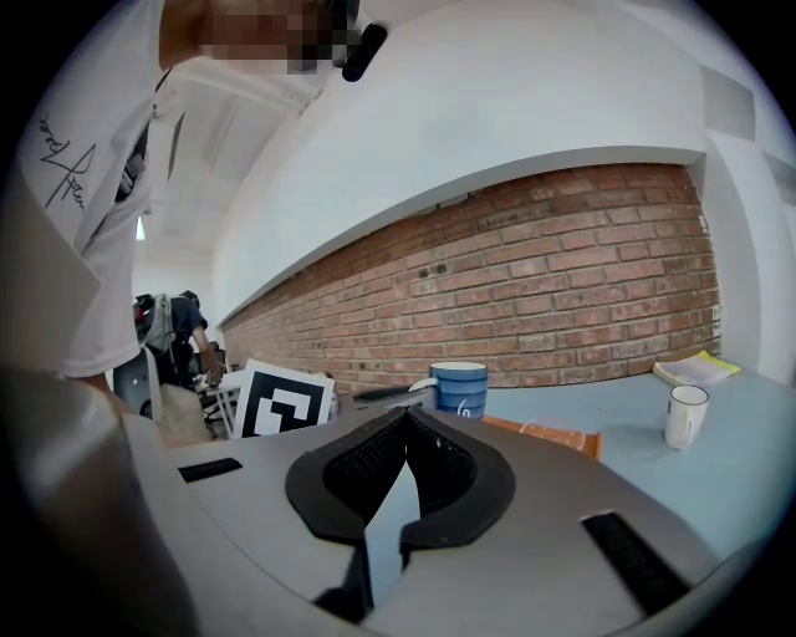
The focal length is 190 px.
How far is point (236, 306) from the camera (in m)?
1.555
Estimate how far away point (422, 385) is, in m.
0.214
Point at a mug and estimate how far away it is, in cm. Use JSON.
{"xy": [460, 383], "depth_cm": 20.1}
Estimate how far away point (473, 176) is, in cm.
44.7
